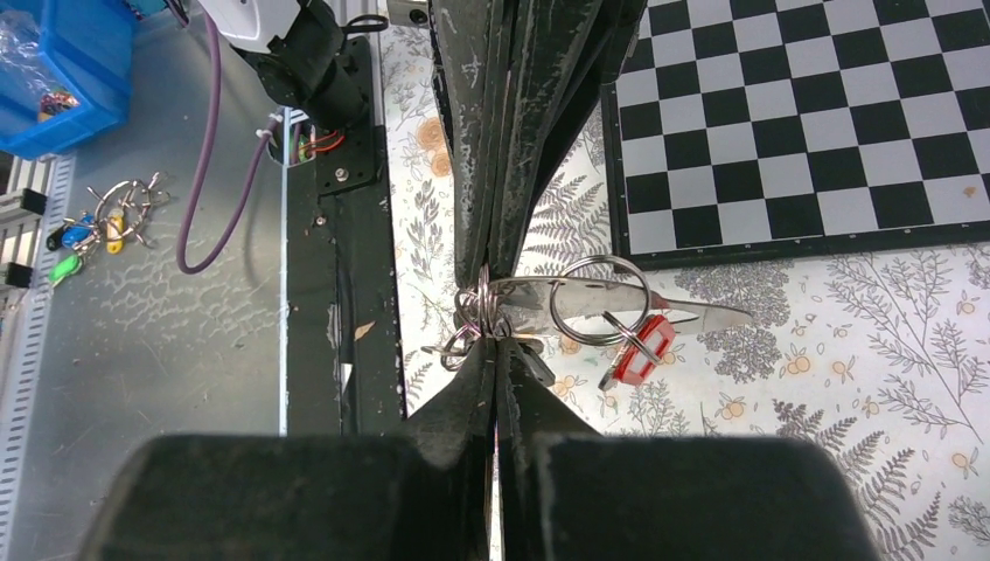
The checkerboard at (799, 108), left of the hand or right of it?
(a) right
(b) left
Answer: (a)
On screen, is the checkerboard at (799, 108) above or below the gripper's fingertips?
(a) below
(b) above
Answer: (b)
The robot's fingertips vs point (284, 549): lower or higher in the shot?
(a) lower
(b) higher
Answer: (b)
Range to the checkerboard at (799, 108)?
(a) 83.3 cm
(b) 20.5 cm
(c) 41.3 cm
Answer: (c)
